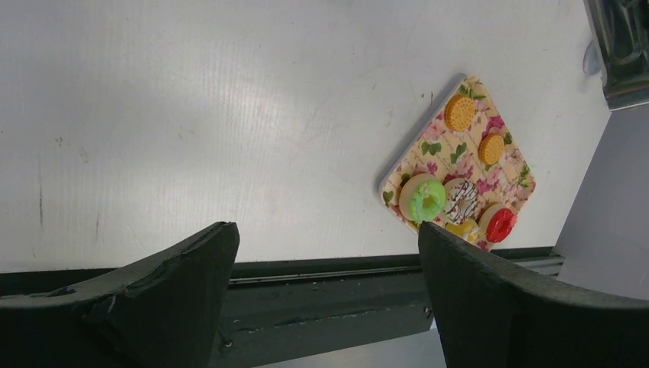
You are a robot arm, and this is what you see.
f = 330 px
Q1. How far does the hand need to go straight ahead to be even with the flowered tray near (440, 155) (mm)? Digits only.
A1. 260

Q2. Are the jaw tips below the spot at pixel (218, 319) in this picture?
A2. no

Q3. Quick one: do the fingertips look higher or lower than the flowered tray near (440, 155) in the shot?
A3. lower

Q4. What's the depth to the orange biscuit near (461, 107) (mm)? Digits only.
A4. 450

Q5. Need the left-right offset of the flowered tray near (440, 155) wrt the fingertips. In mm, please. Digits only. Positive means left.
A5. -159

